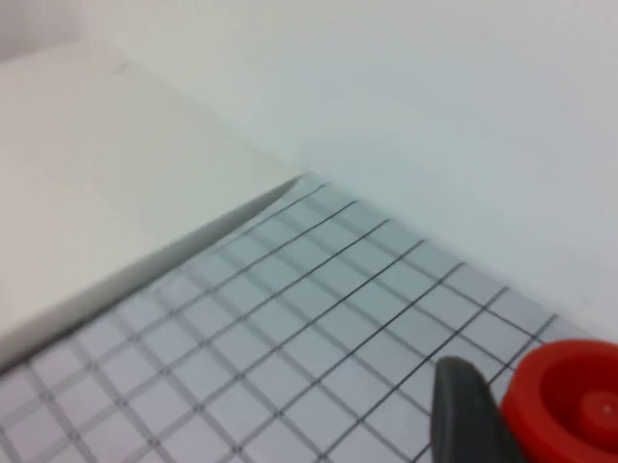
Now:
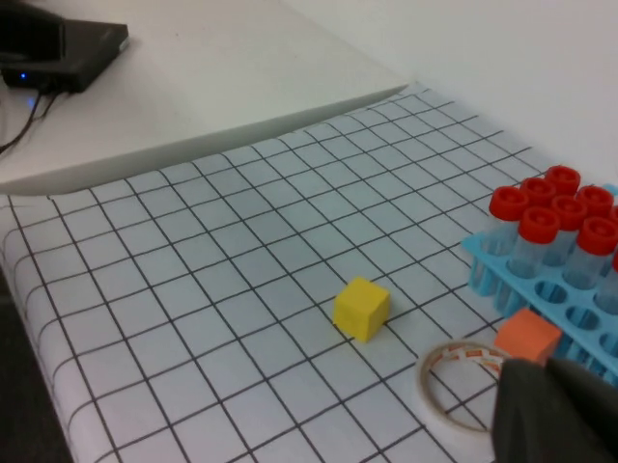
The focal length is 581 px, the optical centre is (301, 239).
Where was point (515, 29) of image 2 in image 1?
[414, 113]
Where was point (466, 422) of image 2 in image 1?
out of view
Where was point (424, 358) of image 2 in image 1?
out of view
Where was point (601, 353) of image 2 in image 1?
out of view
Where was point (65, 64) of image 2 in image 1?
out of view
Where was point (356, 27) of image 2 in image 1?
[220, 103]
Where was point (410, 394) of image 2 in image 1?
out of view
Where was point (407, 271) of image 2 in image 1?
out of view
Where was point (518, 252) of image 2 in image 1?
out of view
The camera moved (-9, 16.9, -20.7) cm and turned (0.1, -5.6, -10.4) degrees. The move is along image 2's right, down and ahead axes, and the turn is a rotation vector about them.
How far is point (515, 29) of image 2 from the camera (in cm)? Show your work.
In image 1: (414, 113)
Lens distortion: small
With the camera's turn undone = (414, 113) rotated by (-0.1, 5.6, 10.4) degrees = (496, 139)
Disparity in y = 139 − 29 = 110 px
Pixels from centre = 139 − 239 = -100 px
Depth = (focal length × move down − pixels from centre × move ahead) ÷ disparity = (581 × 16.9 − (-100) × (-20.7)) ÷ 110 = (9818.9 − 2070) ÷ 110 = 7748.9 ÷ 110 = 70.4 cm
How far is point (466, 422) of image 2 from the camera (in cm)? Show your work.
In image 1: out of view, so can't triangulate
Estimated depth ≈ 40.8 cm
